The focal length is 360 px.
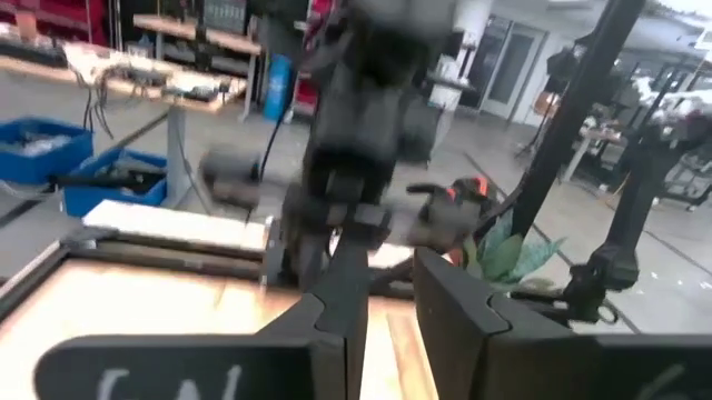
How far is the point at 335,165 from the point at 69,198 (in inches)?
89.15

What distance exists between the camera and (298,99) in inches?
167.57

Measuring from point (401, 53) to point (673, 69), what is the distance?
570.8 centimetres

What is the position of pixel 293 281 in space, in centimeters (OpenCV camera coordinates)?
(-11.5, 13.7, 63.2)

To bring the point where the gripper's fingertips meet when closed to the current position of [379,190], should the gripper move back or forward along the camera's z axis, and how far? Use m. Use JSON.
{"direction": "forward", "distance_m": 0.130}

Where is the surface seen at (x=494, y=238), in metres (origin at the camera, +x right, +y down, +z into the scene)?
(0.210, 0.054, 0.558)

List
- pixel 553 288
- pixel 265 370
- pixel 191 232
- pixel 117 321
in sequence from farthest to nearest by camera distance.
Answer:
pixel 553 288, pixel 191 232, pixel 117 321, pixel 265 370

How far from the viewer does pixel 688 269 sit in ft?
10.967

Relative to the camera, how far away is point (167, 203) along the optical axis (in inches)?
85.32

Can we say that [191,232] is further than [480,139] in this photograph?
No

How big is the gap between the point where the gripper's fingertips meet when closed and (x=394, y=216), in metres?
0.131

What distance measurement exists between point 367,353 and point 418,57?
461 millimetres

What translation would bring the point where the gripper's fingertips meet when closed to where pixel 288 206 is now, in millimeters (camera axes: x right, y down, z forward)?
(-55, -17, 123)

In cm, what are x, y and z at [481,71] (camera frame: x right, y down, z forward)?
(161.0, -173.8, 472.7)

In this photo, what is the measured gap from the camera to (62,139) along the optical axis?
2349 millimetres

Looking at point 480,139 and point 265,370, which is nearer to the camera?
point 265,370

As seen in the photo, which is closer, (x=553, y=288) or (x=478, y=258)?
(x=478, y=258)

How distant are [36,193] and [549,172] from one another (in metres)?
2.606

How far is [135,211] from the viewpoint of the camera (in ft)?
2.324

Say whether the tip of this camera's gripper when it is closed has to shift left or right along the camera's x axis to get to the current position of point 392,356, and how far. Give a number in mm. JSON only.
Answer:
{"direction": "right", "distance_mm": 41}

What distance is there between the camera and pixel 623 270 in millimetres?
675

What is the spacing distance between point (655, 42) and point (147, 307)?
231.88 inches

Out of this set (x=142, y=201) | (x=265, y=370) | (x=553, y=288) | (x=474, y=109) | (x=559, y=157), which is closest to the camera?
(x=265, y=370)

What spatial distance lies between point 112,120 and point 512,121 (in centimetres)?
478.9

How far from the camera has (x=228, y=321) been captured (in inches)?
21.29

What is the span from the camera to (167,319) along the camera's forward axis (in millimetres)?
516

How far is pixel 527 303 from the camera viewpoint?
73.6 cm
